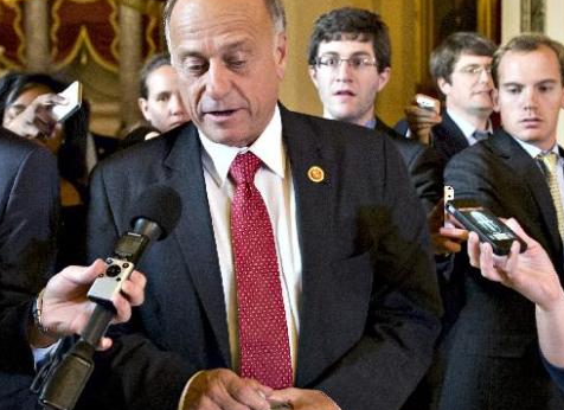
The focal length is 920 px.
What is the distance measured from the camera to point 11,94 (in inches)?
111

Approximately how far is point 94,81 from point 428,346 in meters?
8.68

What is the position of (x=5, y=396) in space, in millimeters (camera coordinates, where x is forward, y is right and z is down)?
(1749, -538, 372)

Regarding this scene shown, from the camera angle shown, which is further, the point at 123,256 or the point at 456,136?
the point at 456,136

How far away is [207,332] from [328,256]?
0.87 ft

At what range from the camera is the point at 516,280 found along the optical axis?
63.9 inches

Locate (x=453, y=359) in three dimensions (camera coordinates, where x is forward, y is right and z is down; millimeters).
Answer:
(2689, 490, 446)

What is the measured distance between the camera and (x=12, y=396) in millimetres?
1758

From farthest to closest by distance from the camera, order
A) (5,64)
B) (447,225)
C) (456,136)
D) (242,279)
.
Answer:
(5,64), (456,136), (447,225), (242,279)

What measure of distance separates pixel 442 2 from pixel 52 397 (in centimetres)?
639

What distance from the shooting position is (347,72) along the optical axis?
298cm

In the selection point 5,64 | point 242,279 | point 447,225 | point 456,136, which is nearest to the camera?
point 242,279

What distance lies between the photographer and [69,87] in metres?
2.70

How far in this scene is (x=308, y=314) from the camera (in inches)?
65.8

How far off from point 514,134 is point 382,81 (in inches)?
20.5

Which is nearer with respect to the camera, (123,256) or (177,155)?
(123,256)

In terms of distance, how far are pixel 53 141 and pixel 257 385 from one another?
149 centimetres

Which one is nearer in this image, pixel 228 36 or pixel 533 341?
pixel 228 36

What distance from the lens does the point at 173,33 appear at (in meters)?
1.74

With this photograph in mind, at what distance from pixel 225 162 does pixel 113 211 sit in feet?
0.76

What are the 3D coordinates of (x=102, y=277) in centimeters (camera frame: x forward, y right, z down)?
(121, -24, 10)

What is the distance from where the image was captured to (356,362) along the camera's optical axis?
1.68m

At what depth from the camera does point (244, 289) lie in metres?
1.67
